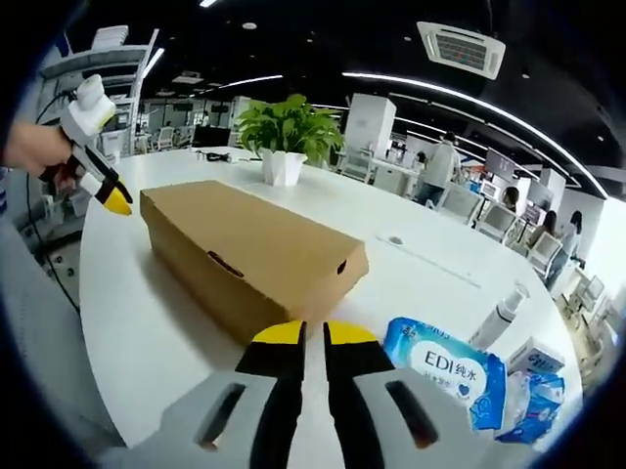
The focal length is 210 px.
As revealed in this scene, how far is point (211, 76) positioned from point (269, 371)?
6906 mm

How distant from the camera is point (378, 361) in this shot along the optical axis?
6.9 cm

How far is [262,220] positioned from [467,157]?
22.458 ft

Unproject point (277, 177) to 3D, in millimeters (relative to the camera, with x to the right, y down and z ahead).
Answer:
(-130, -189, 697)

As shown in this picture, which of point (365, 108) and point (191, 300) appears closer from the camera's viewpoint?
point (191, 300)

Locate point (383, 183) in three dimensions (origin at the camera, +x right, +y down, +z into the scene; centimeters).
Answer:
(108.6, -75.5, 304.6)

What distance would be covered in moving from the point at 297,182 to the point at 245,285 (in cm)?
72.6

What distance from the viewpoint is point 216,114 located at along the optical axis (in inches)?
218.10

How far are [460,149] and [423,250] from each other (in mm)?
6482

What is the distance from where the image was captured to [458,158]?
6.769 ft

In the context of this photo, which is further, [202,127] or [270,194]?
[202,127]

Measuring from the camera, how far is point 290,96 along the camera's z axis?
21.87 inches

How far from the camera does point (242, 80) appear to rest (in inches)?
178.16

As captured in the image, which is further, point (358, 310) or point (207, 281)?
point (358, 310)

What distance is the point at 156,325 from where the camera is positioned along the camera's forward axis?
0.540 ft

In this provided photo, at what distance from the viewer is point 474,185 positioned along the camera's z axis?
3.874 metres

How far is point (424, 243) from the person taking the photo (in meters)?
0.510

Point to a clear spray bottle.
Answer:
(501, 315)
